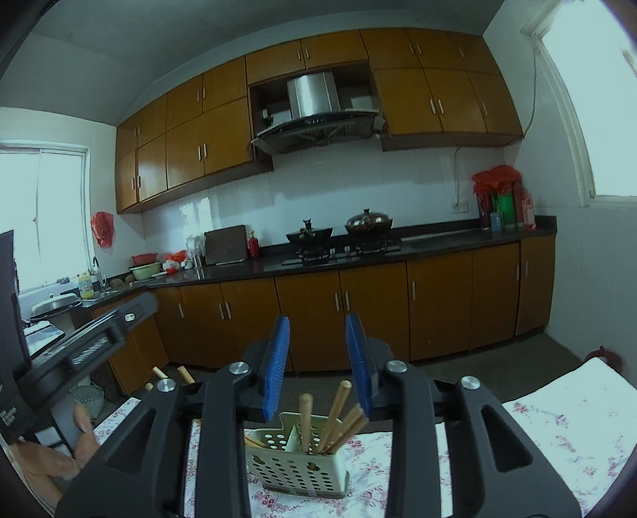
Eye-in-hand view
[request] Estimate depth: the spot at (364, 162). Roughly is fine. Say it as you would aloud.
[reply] one hundred eighty centimetres
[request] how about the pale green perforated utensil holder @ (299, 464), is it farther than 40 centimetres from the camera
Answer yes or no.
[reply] no
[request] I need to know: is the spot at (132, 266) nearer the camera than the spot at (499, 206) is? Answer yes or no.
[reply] no
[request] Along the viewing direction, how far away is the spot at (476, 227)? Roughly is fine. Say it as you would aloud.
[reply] one hundred seventy centimetres
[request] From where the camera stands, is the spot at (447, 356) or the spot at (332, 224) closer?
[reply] the spot at (447, 356)
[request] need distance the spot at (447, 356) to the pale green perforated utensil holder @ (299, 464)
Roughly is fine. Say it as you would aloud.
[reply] one hundred fifty-seven centimetres
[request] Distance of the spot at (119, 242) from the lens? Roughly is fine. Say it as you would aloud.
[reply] one hundred eighty-eight centimetres
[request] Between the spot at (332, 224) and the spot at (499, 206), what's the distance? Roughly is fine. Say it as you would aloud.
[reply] one hundred thirty-five centimetres
